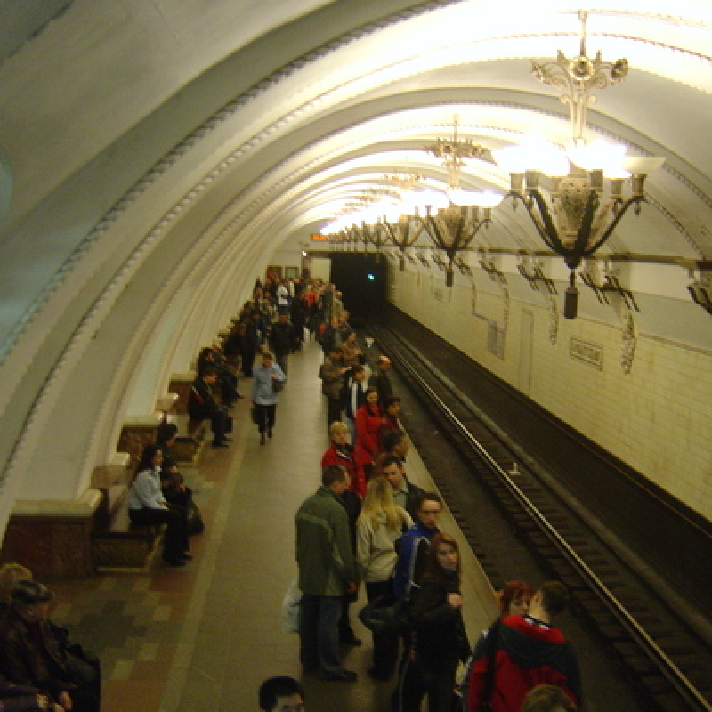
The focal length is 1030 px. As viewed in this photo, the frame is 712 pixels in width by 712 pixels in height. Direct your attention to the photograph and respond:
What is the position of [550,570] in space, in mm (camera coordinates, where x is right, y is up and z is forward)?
(2051, -2258, 10775)

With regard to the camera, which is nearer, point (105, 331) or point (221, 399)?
point (105, 331)

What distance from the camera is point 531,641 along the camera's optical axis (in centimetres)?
397

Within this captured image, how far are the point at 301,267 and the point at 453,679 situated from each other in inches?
1603

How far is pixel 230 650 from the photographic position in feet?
21.1

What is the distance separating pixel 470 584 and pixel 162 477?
102 inches

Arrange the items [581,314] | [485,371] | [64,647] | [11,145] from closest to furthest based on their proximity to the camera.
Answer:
[11,145]
[64,647]
[581,314]
[485,371]

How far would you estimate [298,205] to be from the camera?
25.4 m

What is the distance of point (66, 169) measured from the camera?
3620 millimetres

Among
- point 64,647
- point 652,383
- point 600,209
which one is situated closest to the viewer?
point 64,647

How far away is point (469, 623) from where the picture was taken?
7278mm

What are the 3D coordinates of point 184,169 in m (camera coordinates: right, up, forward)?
(-0.79, 0.86, 4.83)

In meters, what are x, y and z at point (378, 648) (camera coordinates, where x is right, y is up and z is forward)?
(0.13, -1.73, 6.09)

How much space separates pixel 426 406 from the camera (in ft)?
68.5

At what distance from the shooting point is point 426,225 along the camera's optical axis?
1567cm

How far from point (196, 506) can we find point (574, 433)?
29.6 feet

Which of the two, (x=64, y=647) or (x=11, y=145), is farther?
(x=64, y=647)

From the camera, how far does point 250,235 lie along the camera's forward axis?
17.8 metres

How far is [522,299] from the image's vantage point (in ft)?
66.7

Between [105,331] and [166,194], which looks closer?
[166,194]

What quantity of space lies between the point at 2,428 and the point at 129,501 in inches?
102

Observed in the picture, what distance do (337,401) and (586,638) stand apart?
434cm

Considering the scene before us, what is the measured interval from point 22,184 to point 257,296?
26162 millimetres
